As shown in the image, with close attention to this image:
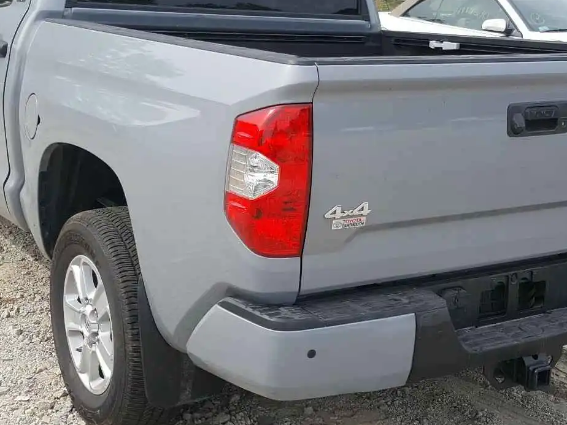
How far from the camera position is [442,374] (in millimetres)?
2956

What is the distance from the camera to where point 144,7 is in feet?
14.3

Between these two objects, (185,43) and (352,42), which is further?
(352,42)

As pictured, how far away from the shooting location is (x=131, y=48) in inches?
127

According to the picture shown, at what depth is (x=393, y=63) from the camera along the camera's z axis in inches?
108

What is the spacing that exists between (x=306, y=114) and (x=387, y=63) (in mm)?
299

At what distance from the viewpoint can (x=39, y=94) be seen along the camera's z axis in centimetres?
377

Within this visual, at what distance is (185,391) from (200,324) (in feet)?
1.51

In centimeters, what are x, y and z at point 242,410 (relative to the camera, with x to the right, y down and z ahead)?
(-17, 80, 388)

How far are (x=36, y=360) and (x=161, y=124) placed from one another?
67.3 inches

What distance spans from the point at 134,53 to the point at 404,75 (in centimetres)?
98

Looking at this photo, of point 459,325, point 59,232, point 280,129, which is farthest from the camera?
point 59,232

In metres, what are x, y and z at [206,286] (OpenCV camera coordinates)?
(-0.23, 0.22, 2.89)

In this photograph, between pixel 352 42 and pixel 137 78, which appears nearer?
pixel 137 78

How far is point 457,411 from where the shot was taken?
392 centimetres

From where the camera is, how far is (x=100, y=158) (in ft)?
11.0

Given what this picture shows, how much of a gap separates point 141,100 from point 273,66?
26.0 inches

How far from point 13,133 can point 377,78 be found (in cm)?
193

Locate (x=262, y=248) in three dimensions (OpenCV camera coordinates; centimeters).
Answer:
(-6, 10, 272)

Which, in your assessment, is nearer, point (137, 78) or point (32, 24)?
point (137, 78)

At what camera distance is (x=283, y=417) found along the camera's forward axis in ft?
12.6

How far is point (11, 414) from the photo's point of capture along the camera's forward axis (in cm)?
379

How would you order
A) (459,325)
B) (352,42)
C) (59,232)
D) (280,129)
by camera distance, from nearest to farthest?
(280,129)
(459,325)
(59,232)
(352,42)
